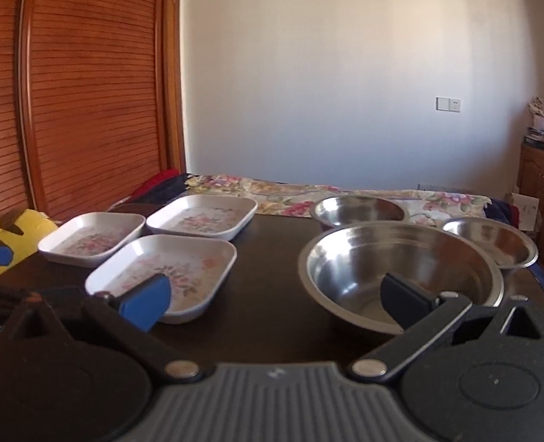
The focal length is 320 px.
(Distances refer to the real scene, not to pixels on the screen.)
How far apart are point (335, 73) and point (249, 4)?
835 mm

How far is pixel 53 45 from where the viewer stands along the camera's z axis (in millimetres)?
716

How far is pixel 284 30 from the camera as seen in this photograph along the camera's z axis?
1935 millimetres

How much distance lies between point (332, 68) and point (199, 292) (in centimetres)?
201.8

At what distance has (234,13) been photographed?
1.99 metres

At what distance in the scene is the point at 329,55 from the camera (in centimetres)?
191.6

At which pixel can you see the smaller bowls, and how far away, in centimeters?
(490, 239), 33.6 centimeters

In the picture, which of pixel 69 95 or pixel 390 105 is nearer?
pixel 69 95

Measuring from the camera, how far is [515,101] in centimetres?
158.8

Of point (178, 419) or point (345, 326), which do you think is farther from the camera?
point (345, 326)

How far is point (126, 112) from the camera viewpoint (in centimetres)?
113.6

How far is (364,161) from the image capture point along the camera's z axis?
2105mm

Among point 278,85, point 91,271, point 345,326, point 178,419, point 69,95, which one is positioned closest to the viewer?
point 178,419

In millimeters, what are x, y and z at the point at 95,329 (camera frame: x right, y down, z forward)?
(-48, 30, 74)

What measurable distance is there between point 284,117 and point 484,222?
1.98m

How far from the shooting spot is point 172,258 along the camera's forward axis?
384 mm

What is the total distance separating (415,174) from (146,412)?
7.362 feet

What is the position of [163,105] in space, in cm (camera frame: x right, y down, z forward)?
(-49.9, -52.2, 133.0)

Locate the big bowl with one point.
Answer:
(400, 271)
